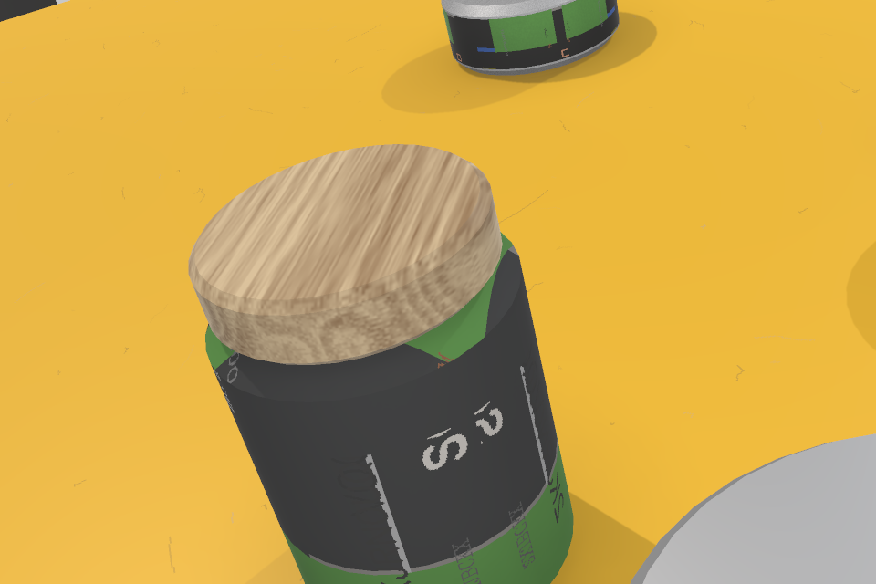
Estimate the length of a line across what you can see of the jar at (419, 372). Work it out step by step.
True span ≈ 6.4 cm
Edges: (231, 412), (537, 347)
Span in pixels = sqrt((537 - 231)^2 + (412 - 347)^2) = 313 px
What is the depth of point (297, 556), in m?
0.235
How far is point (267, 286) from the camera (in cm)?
19.2
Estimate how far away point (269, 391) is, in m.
0.198
